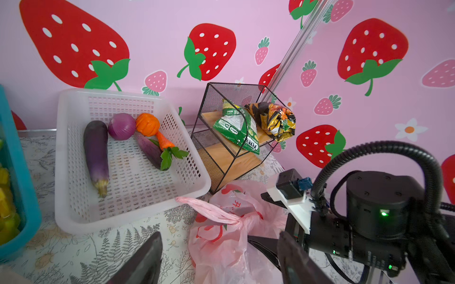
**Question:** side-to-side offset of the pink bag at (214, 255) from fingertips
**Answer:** left: 1.0 cm

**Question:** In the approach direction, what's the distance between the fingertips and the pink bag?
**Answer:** 12.0 cm

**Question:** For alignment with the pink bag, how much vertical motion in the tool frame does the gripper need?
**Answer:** down: 20.8 cm

